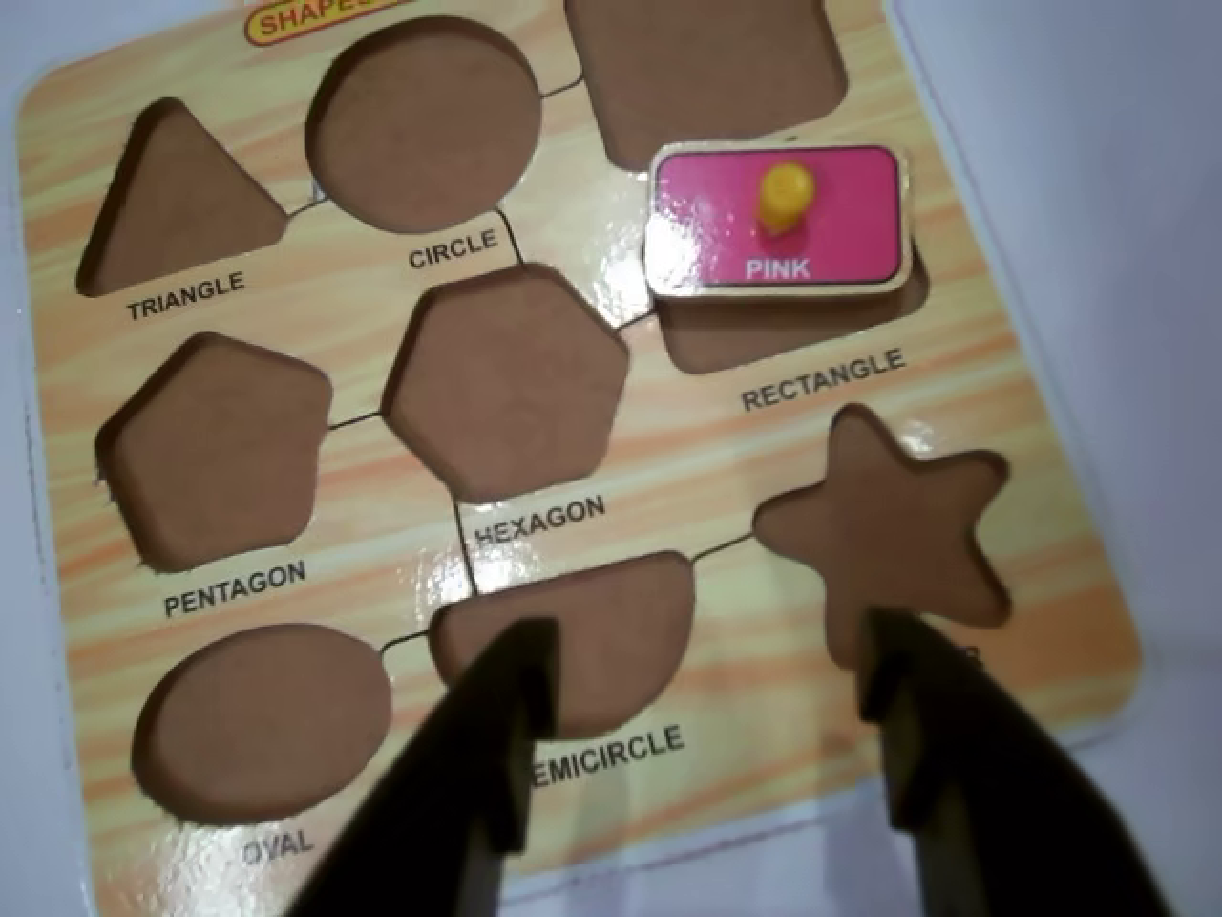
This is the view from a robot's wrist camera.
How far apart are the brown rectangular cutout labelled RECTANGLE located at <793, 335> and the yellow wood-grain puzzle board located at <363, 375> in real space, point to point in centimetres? About 12.0 centimeters
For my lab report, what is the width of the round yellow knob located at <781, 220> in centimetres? About 1.4 centimeters
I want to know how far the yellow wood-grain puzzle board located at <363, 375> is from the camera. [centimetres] About 45.8 centimeters
